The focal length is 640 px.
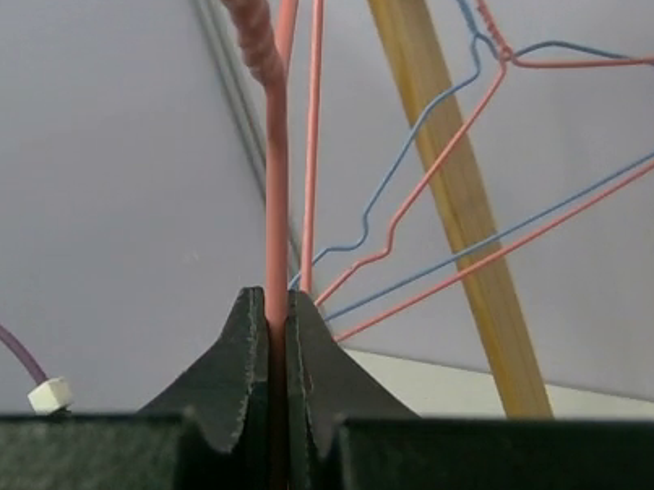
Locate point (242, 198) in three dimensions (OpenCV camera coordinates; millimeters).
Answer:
(-144, -79, 1070)

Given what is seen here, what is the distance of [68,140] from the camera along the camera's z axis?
865 mm

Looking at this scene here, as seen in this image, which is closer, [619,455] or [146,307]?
[619,455]

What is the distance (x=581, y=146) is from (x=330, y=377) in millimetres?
686

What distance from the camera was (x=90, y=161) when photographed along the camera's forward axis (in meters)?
0.886

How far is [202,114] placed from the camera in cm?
101.2

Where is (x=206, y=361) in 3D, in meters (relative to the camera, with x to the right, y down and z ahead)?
(-0.019, 0.018, 0.100)

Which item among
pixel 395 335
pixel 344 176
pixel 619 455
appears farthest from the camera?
pixel 395 335

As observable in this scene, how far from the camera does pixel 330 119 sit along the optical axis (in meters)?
0.945

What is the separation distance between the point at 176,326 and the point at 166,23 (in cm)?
47.5

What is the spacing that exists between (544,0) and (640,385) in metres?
0.471

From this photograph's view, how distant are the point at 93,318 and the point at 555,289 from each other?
0.630m

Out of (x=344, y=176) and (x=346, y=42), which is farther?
(x=344, y=176)

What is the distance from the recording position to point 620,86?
0.651m

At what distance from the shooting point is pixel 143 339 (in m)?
0.953

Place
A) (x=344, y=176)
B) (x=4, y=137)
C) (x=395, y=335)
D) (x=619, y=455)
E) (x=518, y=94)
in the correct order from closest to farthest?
(x=619, y=455) < (x=518, y=94) < (x=4, y=137) < (x=344, y=176) < (x=395, y=335)

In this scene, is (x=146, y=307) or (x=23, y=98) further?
(x=146, y=307)

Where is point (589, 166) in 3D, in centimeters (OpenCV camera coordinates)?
(28.8, -8.7, 71.2)

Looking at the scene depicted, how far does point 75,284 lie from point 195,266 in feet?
0.646

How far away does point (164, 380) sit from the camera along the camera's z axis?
979mm

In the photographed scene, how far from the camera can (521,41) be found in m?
0.698

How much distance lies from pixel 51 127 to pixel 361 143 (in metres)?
0.437

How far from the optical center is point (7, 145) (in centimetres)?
80.9
